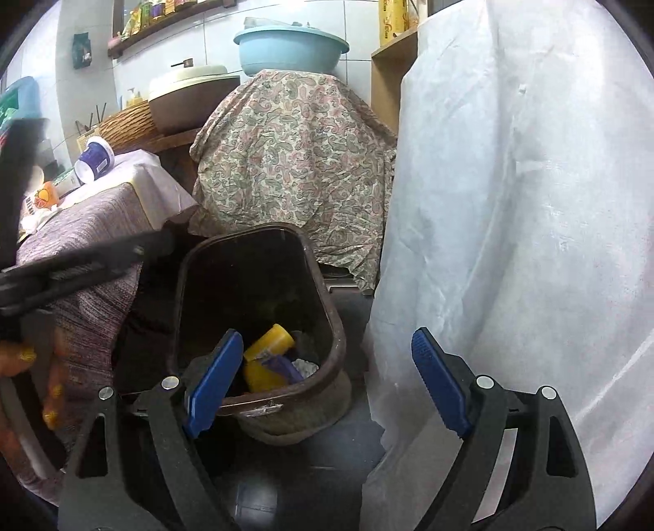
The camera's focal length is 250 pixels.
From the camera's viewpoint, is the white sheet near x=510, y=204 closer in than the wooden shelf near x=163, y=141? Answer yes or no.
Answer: Yes
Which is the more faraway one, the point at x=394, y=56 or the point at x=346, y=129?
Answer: The point at x=394, y=56
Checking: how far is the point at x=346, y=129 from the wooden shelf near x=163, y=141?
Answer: 51.3cm
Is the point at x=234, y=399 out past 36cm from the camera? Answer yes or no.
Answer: No
